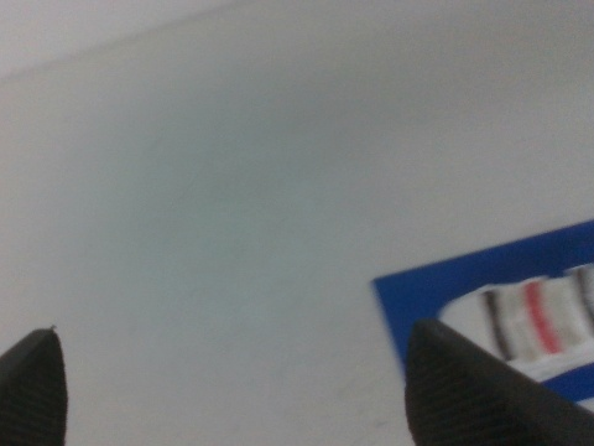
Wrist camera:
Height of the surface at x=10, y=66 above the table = 0.019 meters
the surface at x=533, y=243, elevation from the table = 0.000 meters
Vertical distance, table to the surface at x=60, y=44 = 0.024 meters
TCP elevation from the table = 0.245 meters
